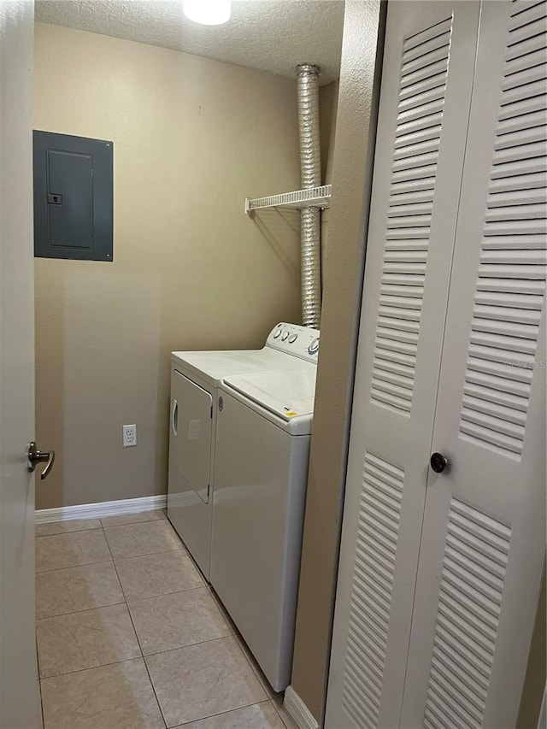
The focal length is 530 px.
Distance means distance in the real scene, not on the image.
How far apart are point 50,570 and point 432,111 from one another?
7.75ft

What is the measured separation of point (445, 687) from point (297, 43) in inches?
99.6

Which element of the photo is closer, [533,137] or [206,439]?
[533,137]

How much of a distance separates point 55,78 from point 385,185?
1.93 metres

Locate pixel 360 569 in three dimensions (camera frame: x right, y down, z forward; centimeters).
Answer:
(23, 54, 139)

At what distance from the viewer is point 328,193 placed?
2.33 m

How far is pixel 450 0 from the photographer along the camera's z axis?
3.53 feet

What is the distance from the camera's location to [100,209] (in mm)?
2613

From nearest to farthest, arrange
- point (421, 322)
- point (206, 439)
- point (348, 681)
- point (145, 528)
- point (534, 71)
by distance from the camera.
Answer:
point (534, 71) < point (421, 322) < point (348, 681) < point (206, 439) < point (145, 528)

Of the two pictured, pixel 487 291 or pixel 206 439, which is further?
pixel 206 439

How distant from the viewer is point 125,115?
2.58m

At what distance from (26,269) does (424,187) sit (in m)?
0.87

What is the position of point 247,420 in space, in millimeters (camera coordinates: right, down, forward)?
(-94, 203, 1905)

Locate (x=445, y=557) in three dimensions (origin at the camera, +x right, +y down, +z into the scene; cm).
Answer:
(36, 41, 112)

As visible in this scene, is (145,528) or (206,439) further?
(145,528)

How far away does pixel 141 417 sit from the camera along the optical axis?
2.90 meters

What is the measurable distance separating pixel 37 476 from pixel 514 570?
228 cm

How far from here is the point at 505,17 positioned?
3.17 feet

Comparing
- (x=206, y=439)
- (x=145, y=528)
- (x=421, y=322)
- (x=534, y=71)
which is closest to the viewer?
(x=534, y=71)

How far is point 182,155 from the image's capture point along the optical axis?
273 centimetres

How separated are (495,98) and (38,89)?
221cm

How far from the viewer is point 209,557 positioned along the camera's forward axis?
2311mm

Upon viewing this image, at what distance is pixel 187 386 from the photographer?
255cm
